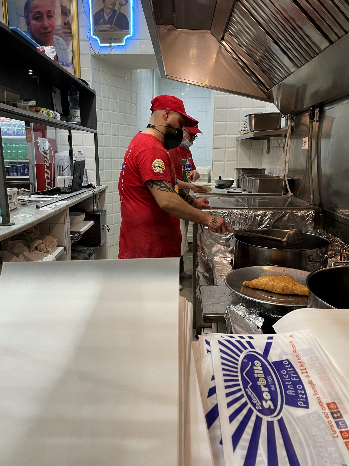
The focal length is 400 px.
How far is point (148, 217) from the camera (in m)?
2.418
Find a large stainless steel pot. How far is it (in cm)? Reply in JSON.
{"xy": [279, 252], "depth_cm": 163.0}
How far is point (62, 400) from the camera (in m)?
0.765
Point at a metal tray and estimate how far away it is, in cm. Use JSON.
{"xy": [263, 294], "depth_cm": 138.5}
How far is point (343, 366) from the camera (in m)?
0.895
